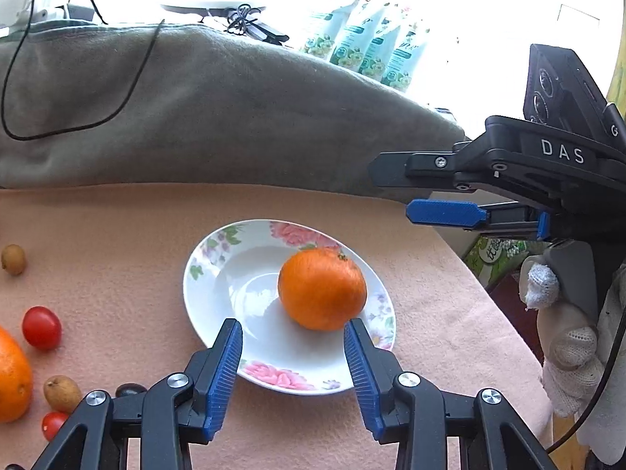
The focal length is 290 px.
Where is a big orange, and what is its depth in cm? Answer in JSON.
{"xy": [320, 284], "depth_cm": 20.6}
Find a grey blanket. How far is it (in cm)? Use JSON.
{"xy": [220, 107], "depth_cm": 26.0}
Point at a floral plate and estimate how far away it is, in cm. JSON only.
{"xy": [233, 269], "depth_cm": 24.6}
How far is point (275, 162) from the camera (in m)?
0.342
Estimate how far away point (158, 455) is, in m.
0.047
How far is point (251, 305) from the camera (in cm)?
23.3
